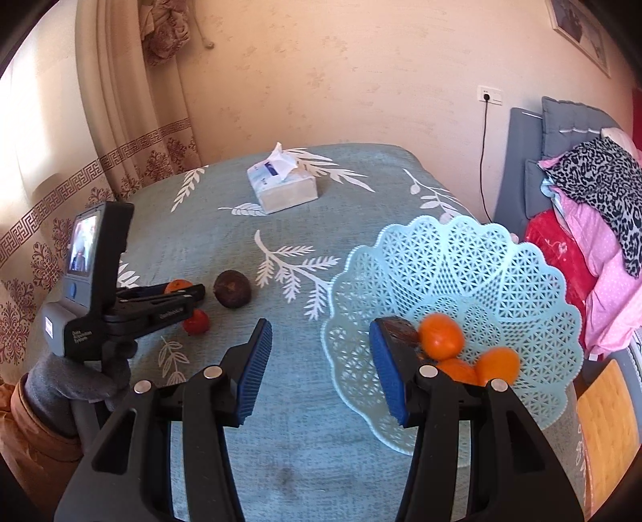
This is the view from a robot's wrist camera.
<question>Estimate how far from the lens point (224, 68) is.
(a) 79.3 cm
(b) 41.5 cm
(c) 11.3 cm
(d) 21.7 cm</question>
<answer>a</answer>
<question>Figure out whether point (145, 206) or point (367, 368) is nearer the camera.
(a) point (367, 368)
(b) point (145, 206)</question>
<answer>a</answer>
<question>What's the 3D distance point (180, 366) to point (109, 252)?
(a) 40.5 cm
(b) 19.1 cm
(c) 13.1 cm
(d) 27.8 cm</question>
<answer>c</answer>
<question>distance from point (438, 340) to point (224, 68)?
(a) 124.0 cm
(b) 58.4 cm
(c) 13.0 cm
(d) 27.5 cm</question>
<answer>a</answer>
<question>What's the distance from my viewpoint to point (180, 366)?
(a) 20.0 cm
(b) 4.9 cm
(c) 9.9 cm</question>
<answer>a</answer>
